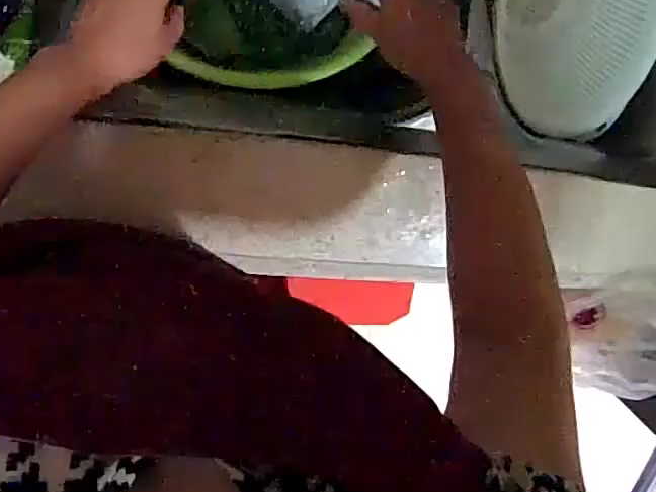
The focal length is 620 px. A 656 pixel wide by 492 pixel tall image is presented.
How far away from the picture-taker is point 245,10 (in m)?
0.533

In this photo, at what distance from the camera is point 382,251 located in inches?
21.31

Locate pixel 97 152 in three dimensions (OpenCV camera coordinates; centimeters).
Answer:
(-17.2, -7.0, 43.9)

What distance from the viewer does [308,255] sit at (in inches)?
20.50

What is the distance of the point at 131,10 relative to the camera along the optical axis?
0.382 metres

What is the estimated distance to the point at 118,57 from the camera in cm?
36.9

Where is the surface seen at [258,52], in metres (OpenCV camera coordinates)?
(-0.059, -0.176, 0.547)

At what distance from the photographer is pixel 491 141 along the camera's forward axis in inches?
16.67

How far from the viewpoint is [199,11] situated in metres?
0.535

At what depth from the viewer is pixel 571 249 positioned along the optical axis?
0.628 meters

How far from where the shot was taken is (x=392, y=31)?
471 millimetres
